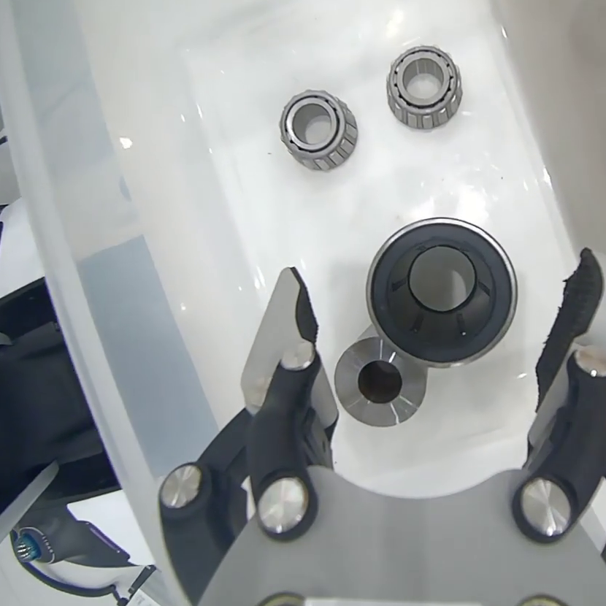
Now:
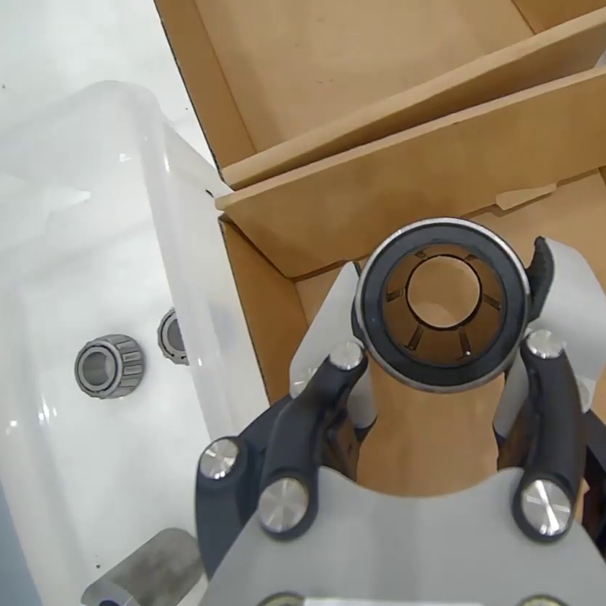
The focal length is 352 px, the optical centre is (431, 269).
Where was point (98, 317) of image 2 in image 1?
[294, 77]
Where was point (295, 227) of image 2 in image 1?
out of view
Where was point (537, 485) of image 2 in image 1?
on the gripper
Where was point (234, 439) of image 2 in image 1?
on the gripper
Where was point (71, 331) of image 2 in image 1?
[259, 94]
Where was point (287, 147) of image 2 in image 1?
out of view
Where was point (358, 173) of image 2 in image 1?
out of view
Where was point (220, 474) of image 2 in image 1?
on the gripper
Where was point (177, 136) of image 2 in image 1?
out of view
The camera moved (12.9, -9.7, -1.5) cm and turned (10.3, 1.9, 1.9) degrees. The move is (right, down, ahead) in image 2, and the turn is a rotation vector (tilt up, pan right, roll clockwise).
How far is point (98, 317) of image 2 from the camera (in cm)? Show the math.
Same point in image 1: (294, 77)
Lens distortion: too large to triangulate
Estimated depth ≈ 21.4 cm
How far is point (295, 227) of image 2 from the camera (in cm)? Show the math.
Same point in image 1: out of view, so can't triangulate
Estimated depth ≈ 17.1 cm
